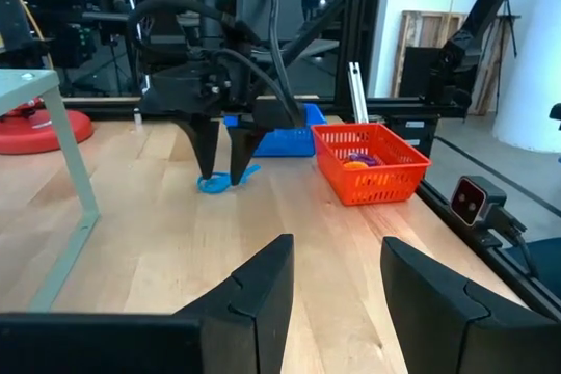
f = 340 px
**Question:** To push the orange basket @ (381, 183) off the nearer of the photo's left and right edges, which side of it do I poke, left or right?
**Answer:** left

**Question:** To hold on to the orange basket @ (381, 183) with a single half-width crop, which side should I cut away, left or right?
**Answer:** left

